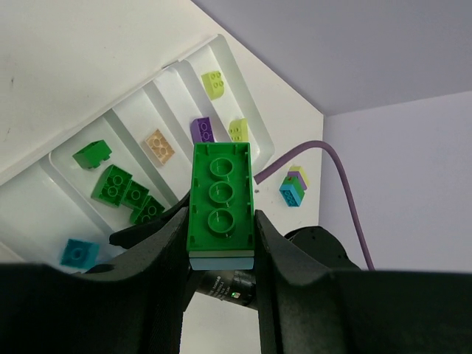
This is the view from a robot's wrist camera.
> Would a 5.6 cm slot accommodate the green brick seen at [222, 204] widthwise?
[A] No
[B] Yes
B
